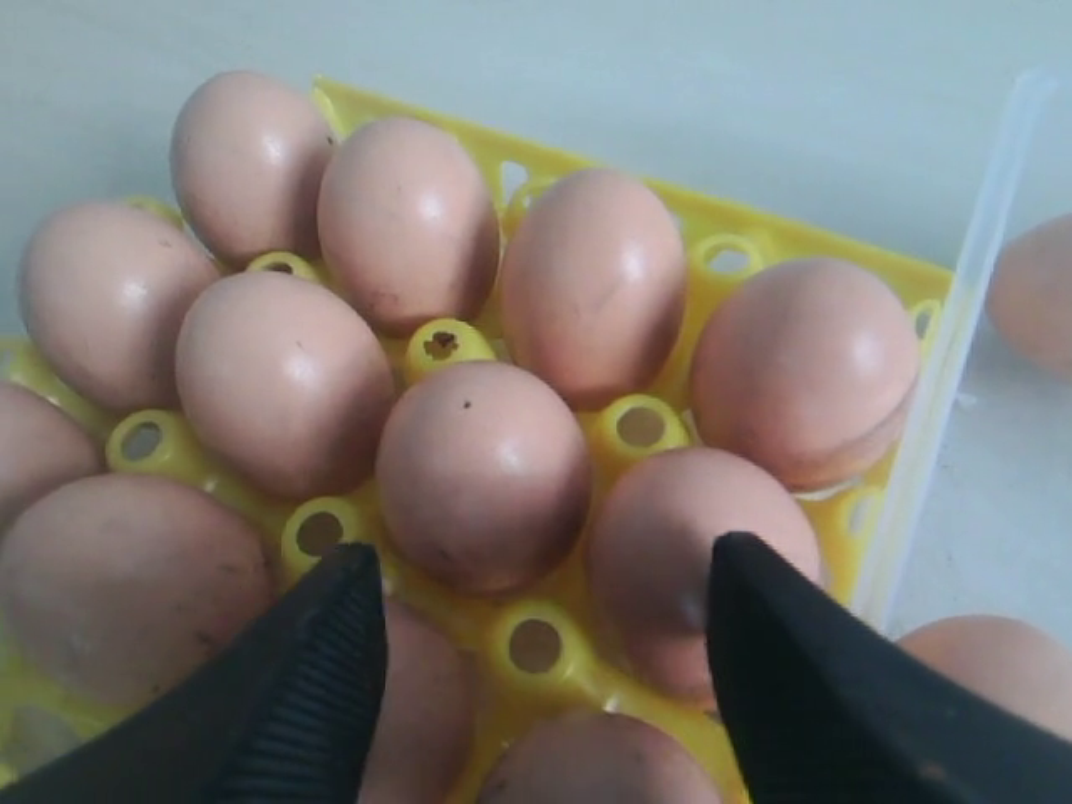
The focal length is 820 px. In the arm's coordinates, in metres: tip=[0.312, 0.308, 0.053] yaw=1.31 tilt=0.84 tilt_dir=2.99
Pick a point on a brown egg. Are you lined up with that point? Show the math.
Brown egg: at (806, 359)
Going straight down, the gripper lands at: (556, 631)
Offset right in the image ≈ 0.045 m
Offset up in the image ≈ 0.043 m
Image right, in the arm's axes = (cos(yaw), sin(yaw)) = (cos(1.31), sin(1.31)) = (0.258, 0.966)
Image up, in the arm's axes = (-sin(yaw), cos(yaw)) = (-0.966, 0.258)
Move = offset right × image right + offset up × image up = 0.045 × (0.258, 0.966) + 0.043 × (-0.966, 0.258) = (-0.030, 0.055) m
Target = tip + move = (0.312, 0.308) + (-0.030, 0.055) = (0.282, 0.363) m
Length of the move = √((-0.030)² + 0.055²) = 0.063 m
Lined up (within 0.02 m)? 0.063 ≥ 0.02, so no
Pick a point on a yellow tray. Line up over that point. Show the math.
Yellow tray: at (742, 238)
Going straight down, the gripper lands at: (556, 631)
Offset right in the image ≈ 0.042 m
Offset up in the image ≈ 0.087 m
Image right, in the arm's axes = (cos(yaw), sin(yaw)) = (cos(1.31), sin(1.31)) = (0.258, 0.966)
Image up, in the arm's axes = (-sin(yaw), cos(yaw)) = (-0.966, 0.258)
Move = offset right × image right + offset up × image up = 0.042 × (0.258, 0.966) + 0.087 × (-0.966, 0.258) = (-0.073, 0.063) m
Target = tip + move = (0.312, 0.308) + (-0.073, 0.063) = (0.239, 0.371) m
Length of the move = √((-0.073)² + 0.063²) = 0.096 m
Already lined up (within 0.02 m)? 0.096 ≥ 0.02, so no
